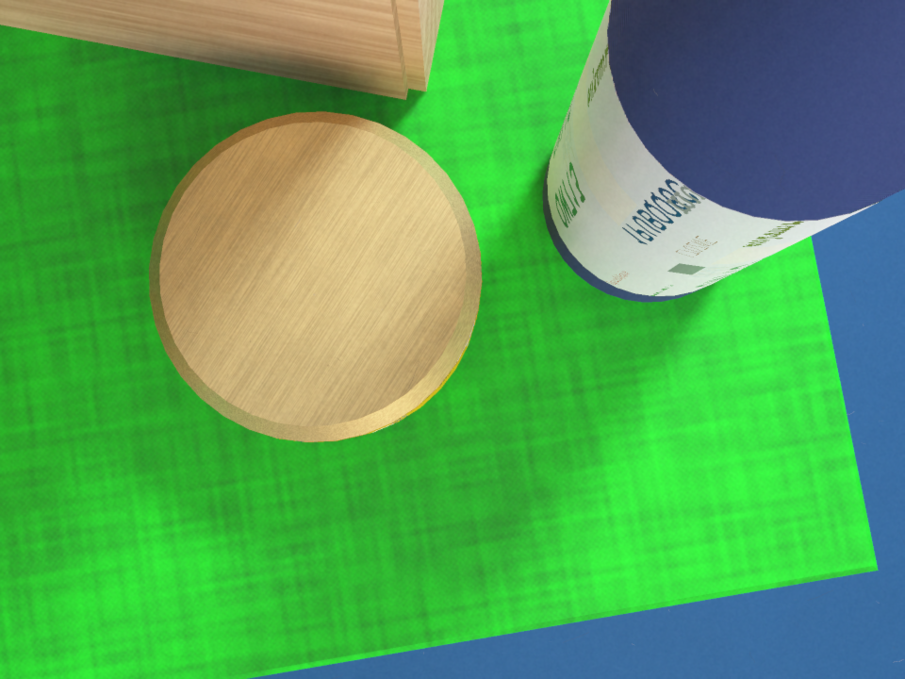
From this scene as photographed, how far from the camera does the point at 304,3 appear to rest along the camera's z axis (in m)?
0.214

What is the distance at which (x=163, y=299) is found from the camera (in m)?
0.229

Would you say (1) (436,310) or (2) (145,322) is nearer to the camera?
(1) (436,310)

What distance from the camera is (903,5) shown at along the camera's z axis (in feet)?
0.339

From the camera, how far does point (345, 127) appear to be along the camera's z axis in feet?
0.763

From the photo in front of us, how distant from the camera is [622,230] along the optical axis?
0.196m

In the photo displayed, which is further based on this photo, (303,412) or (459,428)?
(459,428)

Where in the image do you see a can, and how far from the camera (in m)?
(315, 277), 0.230 m

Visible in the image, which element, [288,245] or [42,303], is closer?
[288,245]

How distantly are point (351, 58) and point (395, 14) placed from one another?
32 millimetres

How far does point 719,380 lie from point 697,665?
80.0 cm

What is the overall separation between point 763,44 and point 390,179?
128mm

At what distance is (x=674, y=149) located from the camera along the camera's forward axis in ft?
0.467

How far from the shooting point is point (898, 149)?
12.4 cm

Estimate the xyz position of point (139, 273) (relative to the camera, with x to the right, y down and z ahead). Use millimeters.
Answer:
(-90, -19, 265)

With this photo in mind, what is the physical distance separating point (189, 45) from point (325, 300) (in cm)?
8.9

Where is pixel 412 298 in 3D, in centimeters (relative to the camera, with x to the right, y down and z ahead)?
(-1.0, -1.0, 22.9)

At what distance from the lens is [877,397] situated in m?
0.989
